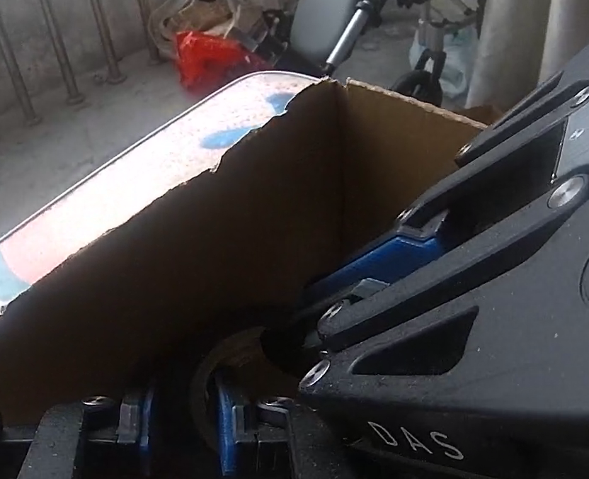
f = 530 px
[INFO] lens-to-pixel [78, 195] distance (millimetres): 312
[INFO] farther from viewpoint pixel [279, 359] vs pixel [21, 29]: pixel [21, 29]
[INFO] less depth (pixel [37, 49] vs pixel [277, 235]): pixel [277, 235]
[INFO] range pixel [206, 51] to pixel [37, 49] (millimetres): 516
